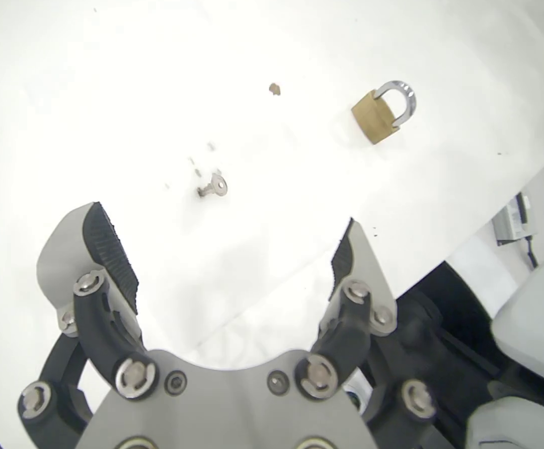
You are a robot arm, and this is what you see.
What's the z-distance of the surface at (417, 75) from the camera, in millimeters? 279
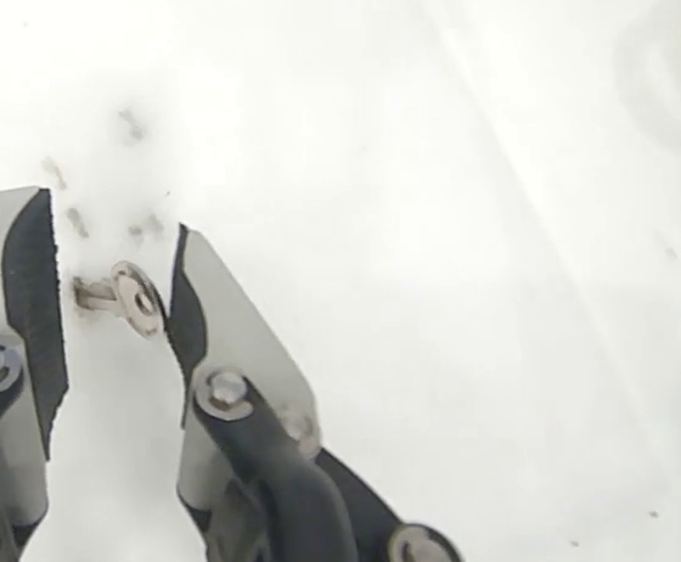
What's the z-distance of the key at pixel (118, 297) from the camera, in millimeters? 138
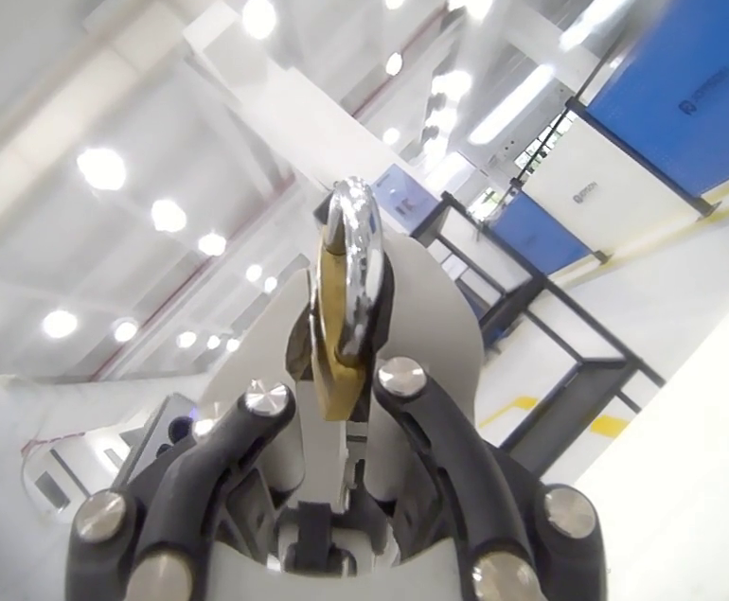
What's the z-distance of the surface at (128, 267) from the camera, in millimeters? 4090
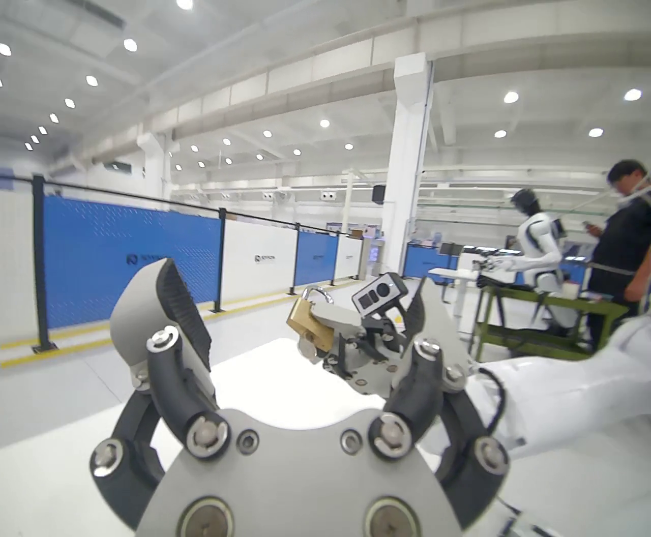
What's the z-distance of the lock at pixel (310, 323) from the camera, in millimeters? 219
